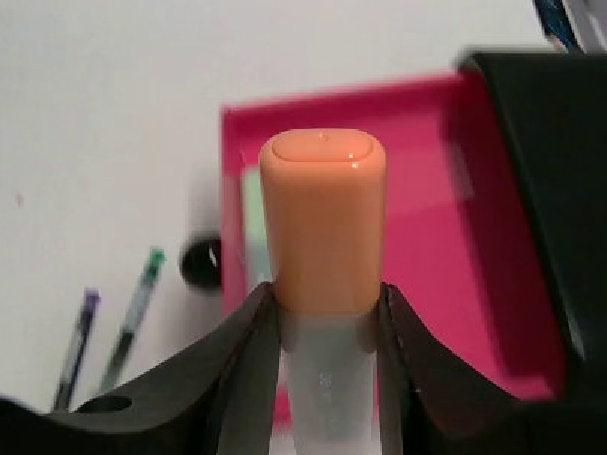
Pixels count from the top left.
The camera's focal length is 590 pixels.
Q1. Which object has the greater depth, the point at (486, 11) or the point at (466, 119)?
A1. the point at (486, 11)

Q2. From the camera, how far is the point at (370, 304) in millimetres?
A2. ~131 millimetres

Q3. Farther one, the point at (573, 216) or the point at (386, 84)?
A3. the point at (386, 84)

Q4. Compared with the point at (81, 35), is the point at (51, 316) closer to the camera? Answer yes or no.
A4. yes

Q5. How far are the point at (573, 216) and the point at (386, 84) from each other in millimetres?
A5. ~125 millimetres

